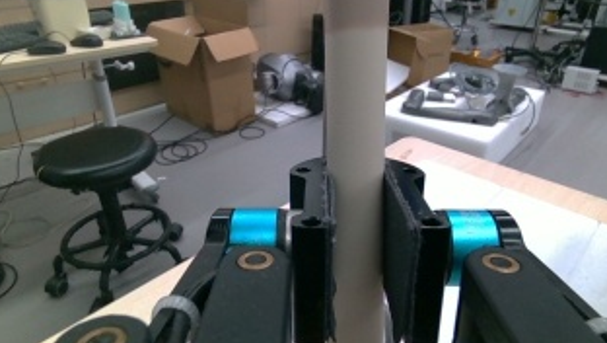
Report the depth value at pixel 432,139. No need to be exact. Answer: Pixel 432,139 sits about 1.9 m away.
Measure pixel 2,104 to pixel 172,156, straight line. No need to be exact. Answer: Somewhere around 0.7 m.
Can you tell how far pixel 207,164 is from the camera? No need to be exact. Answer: Pixel 207,164 sits about 2.0 m away.
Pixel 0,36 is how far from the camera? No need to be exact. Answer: About 1.4 m from the camera.
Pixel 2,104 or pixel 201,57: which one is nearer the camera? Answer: Pixel 2,104 is in front.
